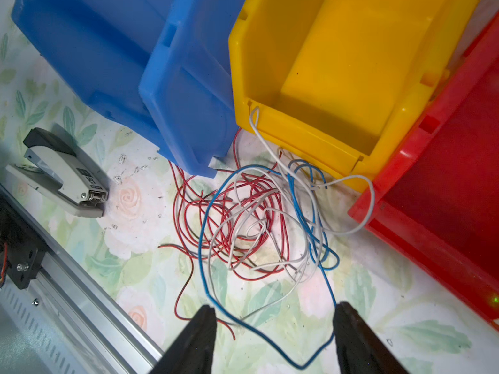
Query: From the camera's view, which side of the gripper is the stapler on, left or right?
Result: Left.
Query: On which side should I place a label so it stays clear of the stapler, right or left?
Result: Right.
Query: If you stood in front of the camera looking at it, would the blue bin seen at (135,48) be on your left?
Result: No.
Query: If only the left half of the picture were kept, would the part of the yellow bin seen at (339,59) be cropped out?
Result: Yes.
